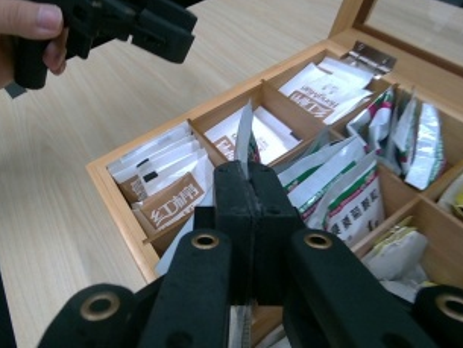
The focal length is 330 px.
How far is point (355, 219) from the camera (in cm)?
19.0
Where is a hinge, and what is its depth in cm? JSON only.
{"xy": [368, 56], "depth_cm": 26.4}
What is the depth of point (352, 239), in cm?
18.9
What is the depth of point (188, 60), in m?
0.427
